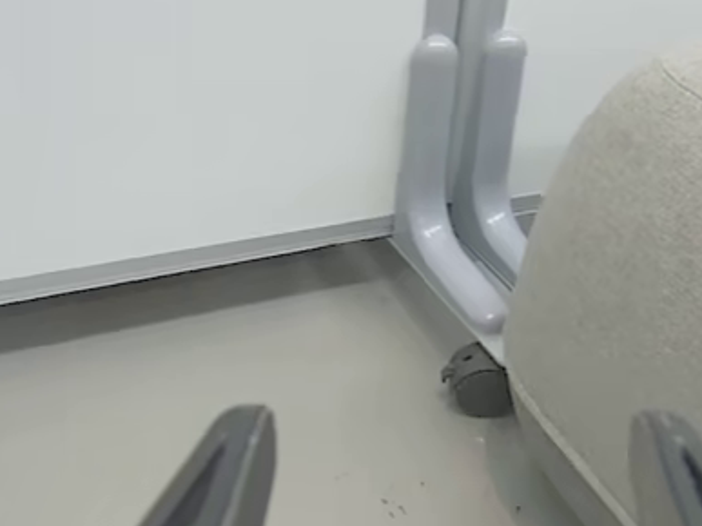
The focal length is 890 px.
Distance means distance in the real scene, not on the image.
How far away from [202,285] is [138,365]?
0.117 metres

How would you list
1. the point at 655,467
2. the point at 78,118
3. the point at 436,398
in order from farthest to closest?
the point at 436,398 → the point at 78,118 → the point at 655,467

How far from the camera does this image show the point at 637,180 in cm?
45.1

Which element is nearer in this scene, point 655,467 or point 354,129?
point 655,467

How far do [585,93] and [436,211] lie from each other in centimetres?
17.8

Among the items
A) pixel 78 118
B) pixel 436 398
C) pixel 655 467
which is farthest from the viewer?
pixel 436 398

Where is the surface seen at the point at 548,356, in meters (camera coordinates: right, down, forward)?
(0.117, 0.055, 0.519)

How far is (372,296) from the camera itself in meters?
0.826

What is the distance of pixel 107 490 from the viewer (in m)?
0.615

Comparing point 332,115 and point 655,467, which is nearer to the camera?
point 655,467

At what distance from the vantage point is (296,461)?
648 millimetres

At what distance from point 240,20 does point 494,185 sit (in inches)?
10.75

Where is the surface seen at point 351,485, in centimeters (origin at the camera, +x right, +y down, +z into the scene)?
(0.0, 16.1, 63.4)

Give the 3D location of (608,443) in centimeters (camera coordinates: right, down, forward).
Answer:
(14.2, 9.9, 47.5)

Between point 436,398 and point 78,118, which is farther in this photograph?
point 436,398

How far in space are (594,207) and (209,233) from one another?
0.348m

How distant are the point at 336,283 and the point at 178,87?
0.826 feet

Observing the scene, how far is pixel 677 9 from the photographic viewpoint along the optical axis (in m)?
0.811

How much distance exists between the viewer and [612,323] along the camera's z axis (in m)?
0.463

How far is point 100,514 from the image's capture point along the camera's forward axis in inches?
23.56

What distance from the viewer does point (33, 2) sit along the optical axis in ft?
1.929

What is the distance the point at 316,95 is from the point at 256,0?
0.283 ft

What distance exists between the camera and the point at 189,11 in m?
0.633
